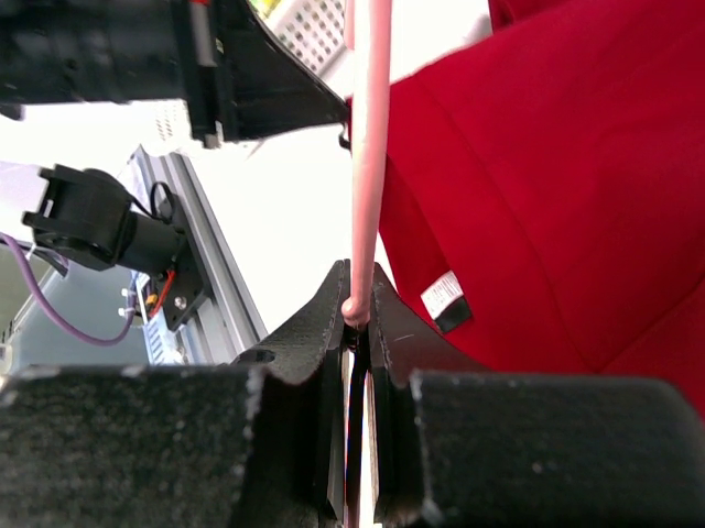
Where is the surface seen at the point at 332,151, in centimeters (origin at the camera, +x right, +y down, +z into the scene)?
(-1.5, -8.2, 44.0)

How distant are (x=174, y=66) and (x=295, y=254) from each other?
20.9 centimetres

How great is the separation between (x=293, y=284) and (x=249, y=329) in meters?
0.068

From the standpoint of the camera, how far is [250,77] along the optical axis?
0.858ft

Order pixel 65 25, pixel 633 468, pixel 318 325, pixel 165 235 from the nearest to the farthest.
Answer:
1. pixel 633 468
2. pixel 318 325
3. pixel 65 25
4. pixel 165 235

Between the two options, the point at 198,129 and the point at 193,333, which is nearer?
the point at 198,129

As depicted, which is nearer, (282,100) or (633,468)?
(633,468)

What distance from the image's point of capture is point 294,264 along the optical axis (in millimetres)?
404

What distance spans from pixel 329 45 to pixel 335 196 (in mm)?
159

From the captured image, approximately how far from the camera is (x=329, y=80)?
46.3 centimetres

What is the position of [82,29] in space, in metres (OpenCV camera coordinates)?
(-0.124, -0.094, 0.209)

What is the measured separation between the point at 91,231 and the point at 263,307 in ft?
0.597

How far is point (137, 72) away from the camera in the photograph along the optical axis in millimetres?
225

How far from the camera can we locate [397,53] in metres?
0.437

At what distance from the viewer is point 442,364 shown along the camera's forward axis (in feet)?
0.252

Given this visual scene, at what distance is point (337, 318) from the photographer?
10.7 cm

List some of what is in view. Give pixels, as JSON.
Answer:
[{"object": "skirt", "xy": [551, 187]}]

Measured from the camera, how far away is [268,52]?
0.831ft
